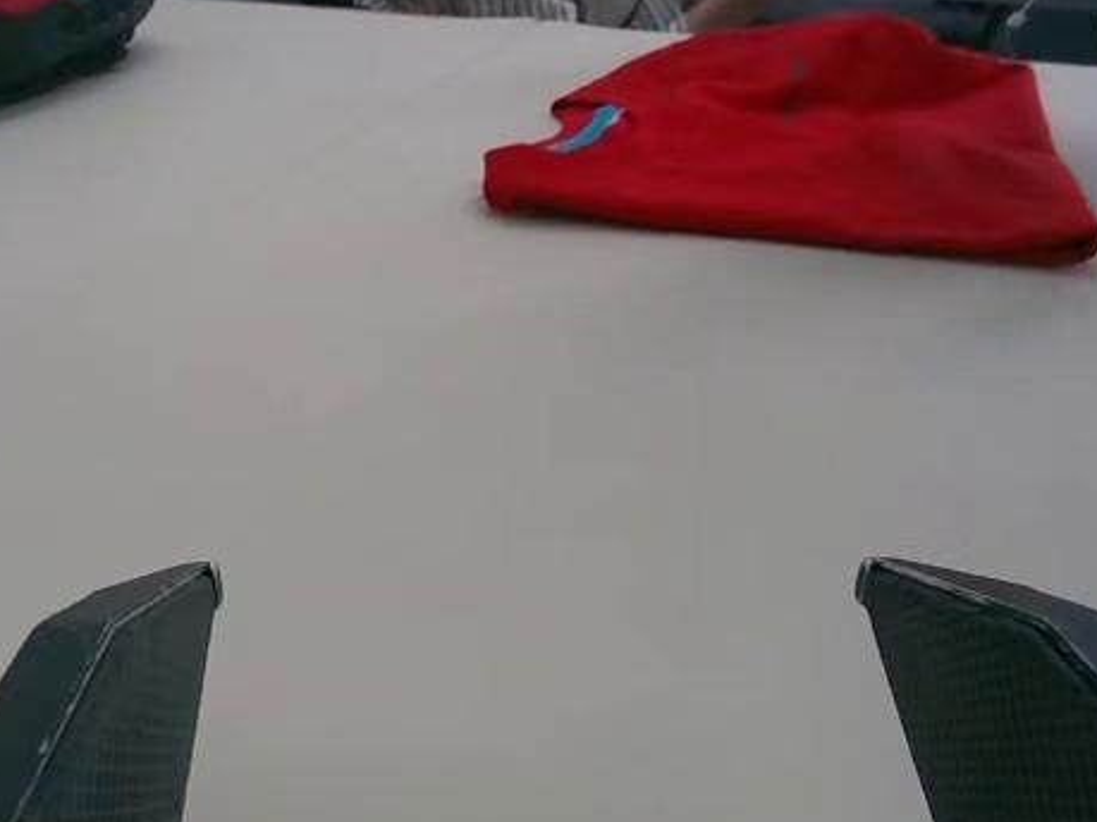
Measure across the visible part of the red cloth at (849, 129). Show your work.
True size ≈ 23.5 cm
Edges: (559, 101), (1051, 149)
Apparent size = sqrt((1051 - 559)^2 + (149 - 101)^2) = 494 px
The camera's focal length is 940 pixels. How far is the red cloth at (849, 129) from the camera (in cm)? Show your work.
Distance from the camera = focal length * true size / apparent size = 940 * 23.5 / 494 = 44.7 cm
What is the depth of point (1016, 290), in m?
0.333
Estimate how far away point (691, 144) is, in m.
0.440
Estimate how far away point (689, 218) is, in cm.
37.4
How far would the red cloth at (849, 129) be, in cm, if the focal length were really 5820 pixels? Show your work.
Distance from the camera = focal length * true size / apparent size = 5820 * 23.5 / 494 = 276.9 cm
